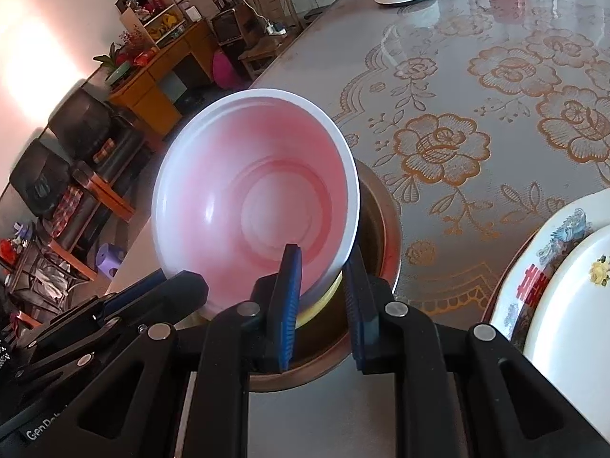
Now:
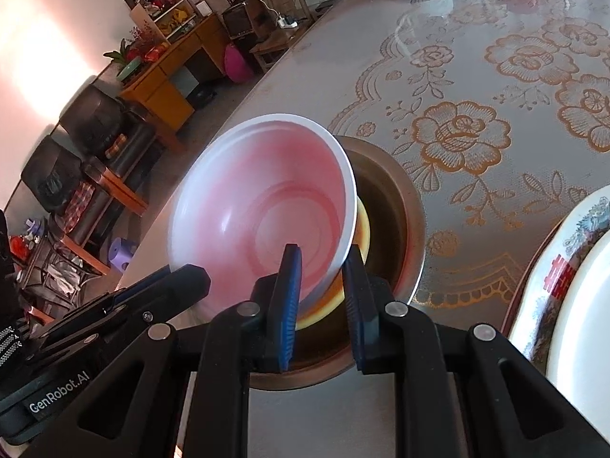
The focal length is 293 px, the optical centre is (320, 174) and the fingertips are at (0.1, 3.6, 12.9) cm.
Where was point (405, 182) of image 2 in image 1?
[385, 194]
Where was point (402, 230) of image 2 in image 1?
[380, 241]
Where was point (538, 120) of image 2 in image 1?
[519, 132]
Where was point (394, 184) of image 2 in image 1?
[372, 197]
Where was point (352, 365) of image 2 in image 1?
[336, 366]
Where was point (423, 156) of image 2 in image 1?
[403, 168]
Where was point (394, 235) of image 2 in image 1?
[372, 245]
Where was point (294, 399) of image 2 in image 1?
[287, 399]
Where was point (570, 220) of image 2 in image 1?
[544, 231]
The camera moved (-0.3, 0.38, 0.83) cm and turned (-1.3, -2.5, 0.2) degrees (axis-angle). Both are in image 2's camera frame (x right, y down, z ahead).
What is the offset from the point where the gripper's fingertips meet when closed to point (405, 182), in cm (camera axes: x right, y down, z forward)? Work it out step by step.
Match in image 1: (385, 194)
Lens distortion: small
With the camera's turn undone = (385, 194) rotated by (1.3, 2.5, -0.2) degrees = (399, 187)
Shift in x = 399 − 405 = -6 px, too small to triangulate
Depth ≈ 16.2 cm
Right of the camera = (x − centre x) × depth ÷ focal length = (405 − 320) × 16.2 ÷ 293 = 4.7 cm
Down from the camera = (y − centre y) × depth ÷ focal length = (182 − 174) × 16.2 ÷ 293 = 0.4 cm
Offset = (right, down, depth) − fingertips = (4.7, 0.4, 16.2) − (0.1, 3.6, 12.9) = (4.6, -3.2, 3.3) cm
Would closing now pinch that exact spot? no
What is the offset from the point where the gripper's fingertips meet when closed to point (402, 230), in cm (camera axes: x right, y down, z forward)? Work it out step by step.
Match in image 1: (380, 241)
Lens distortion: small
With the camera's turn undone = (380, 241) rotated by (1.3, 2.5, -0.2) degrees = (393, 234)
Shift in x = 393 − 402 = -9 px, too small to triangulate
Depth ≈ 15.2 cm
Right of the camera ≈ 4.4 cm
Down from the camera ≈ 3.0 cm
Offset = (right, down, depth) − fingertips = (4.4, 3.0, 15.2) − (0.1, 3.6, 12.9) = (4.3, -0.6, 2.3) cm
Would closing now pinch that exact spot? no
